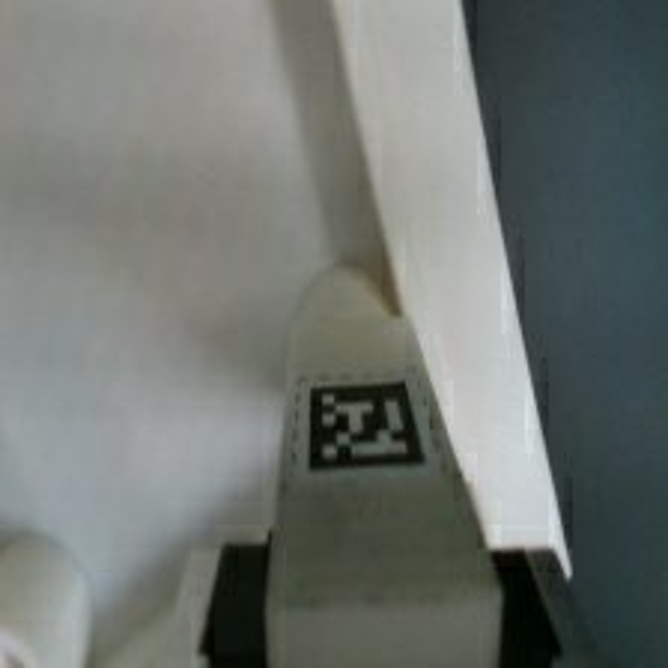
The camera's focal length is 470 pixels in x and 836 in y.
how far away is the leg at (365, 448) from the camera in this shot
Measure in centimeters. 8.0 cm.
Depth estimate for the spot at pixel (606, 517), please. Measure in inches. 6.9 in.
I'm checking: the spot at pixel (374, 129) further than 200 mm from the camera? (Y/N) N.
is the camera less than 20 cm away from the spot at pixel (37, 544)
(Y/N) Y.
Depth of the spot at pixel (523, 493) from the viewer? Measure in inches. 5.4 in.
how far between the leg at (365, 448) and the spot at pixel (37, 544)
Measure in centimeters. 13.4 cm.
